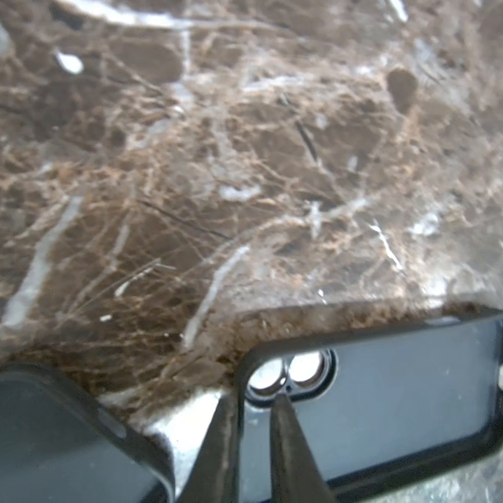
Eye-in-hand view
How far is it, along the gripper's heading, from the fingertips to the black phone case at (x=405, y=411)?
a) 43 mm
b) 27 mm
b
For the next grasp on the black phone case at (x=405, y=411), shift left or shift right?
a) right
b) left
a
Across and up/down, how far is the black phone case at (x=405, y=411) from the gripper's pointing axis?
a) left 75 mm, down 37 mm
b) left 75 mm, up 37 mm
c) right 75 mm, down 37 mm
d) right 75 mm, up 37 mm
c
